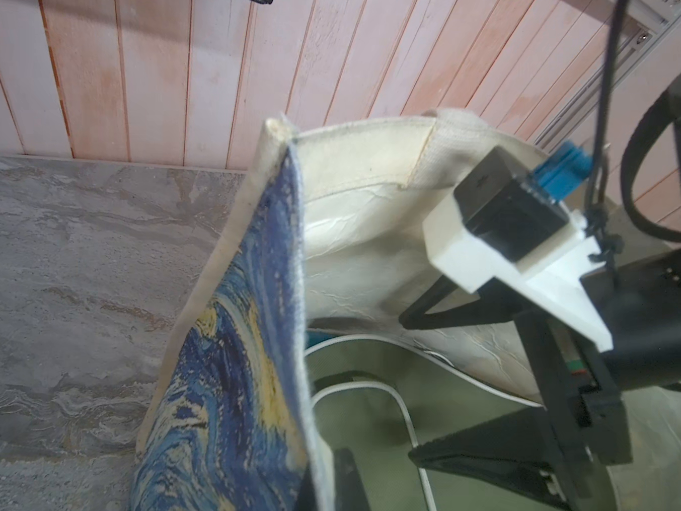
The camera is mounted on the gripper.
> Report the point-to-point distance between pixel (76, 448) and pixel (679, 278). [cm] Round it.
40 cm
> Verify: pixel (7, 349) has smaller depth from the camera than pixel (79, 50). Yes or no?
yes
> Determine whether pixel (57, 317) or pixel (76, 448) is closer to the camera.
pixel (76, 448)
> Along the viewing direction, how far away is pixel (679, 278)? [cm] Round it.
15 cm
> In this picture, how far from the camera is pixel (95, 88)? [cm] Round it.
40 cm
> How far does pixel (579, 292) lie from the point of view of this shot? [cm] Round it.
15 cm
